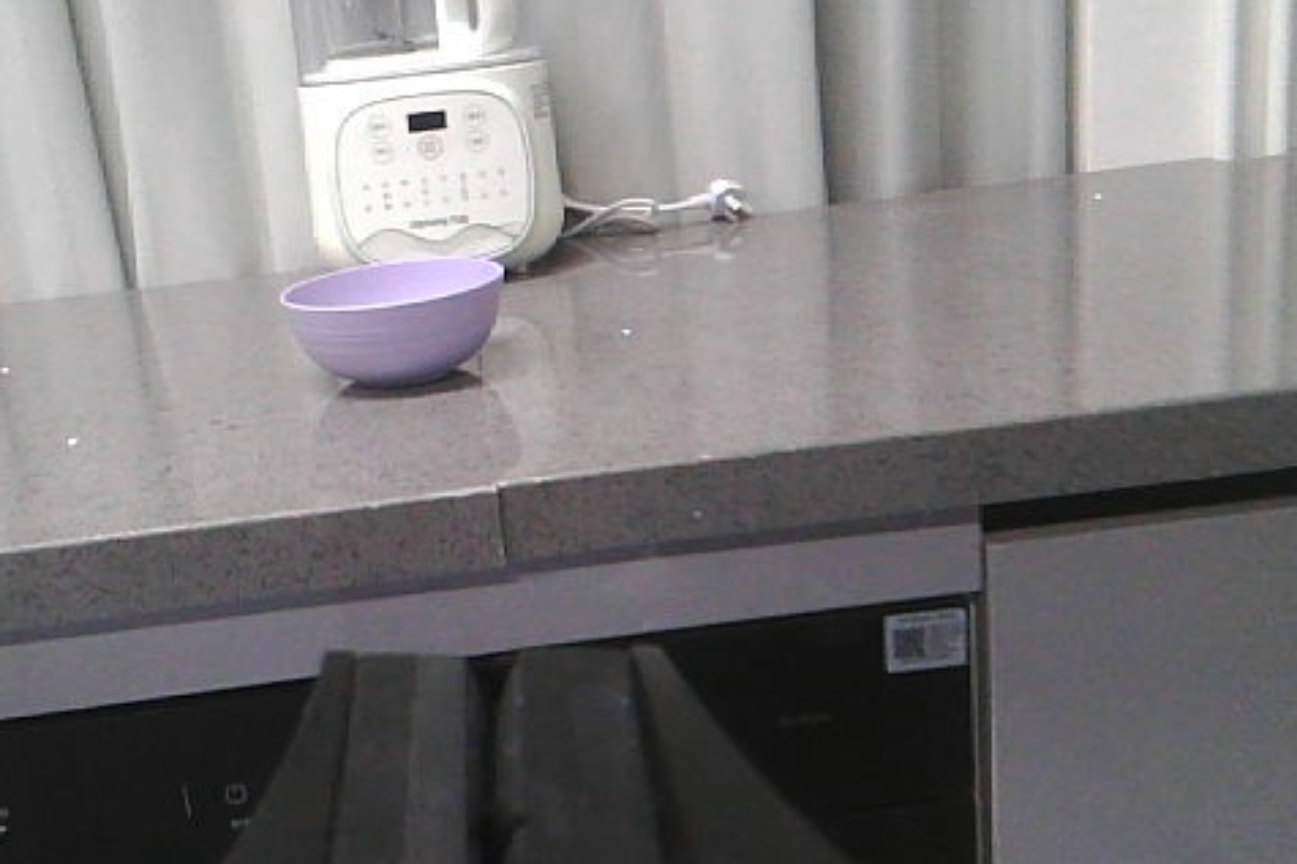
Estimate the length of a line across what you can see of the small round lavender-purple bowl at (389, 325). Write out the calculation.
True span ≈ 11.3 cm
Edges: (296, 334), (494, 315)
Apparent span = √((494 − 296)² + (334 − 315)²) = 199 px
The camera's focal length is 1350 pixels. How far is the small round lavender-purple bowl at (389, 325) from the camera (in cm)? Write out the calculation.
Depth = focal length × true span ÷ apparent span = 1350 × 11.3 ÷ 199 = 76.7 cm
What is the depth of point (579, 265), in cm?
108.2
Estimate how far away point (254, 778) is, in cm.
66.2
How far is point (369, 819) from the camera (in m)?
0.090
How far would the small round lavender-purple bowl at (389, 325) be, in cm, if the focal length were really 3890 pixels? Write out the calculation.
Depth = focal length × true span ÷ apparent span = 3890 × 11.3 ÷ 199 = 220.9 cm
